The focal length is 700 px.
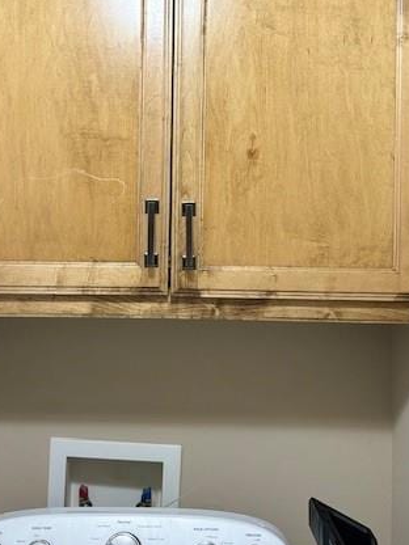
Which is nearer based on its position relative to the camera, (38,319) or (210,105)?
(210,105)

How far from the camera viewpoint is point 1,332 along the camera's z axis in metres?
1.65

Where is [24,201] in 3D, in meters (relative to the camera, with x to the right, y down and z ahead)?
(-0.33, -0.13, 1.26)

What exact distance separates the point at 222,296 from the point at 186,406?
18.4 inches

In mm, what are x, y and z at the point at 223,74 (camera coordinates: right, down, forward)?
(35, -360, 1259)

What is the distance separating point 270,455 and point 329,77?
0.88m

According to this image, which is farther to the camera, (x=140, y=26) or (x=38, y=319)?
(x=38, y=319)

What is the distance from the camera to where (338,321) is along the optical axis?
1.31 m

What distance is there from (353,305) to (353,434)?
0.49 metres

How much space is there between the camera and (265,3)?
1.26 meters

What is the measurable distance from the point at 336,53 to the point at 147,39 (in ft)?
1.13

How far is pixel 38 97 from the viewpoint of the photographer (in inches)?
49.2

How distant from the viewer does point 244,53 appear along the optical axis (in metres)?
1.26

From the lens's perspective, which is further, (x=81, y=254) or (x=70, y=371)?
(x=70, y=371)

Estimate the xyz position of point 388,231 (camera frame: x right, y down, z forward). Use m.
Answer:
(0.33, -0.08, 1.29)

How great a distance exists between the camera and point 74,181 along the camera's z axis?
1.27 metres

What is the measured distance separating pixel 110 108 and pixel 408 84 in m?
0.54

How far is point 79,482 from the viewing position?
1549 mm

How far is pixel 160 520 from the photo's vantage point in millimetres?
1300

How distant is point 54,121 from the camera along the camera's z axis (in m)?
1.26

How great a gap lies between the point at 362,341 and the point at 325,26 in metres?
0.75
